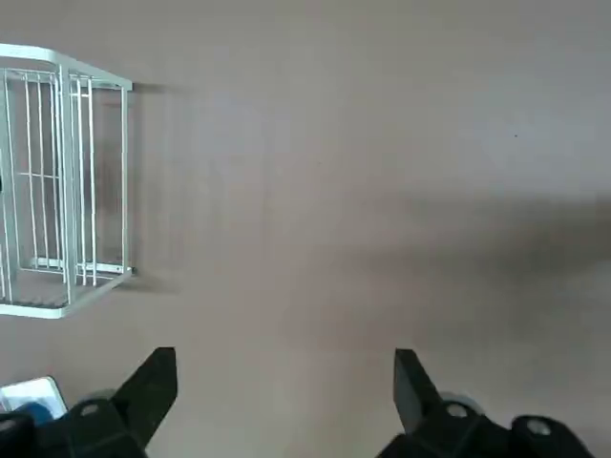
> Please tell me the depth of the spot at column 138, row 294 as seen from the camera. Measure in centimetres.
Approximately 63.8cm
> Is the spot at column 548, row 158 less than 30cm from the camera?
No
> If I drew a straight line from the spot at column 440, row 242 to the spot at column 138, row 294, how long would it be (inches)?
Approximately 20.3in
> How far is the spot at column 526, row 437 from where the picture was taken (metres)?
Approximately 0.086m
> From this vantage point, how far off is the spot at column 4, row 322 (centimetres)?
Approximately 66.1cm
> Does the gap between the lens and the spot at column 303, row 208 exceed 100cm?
No
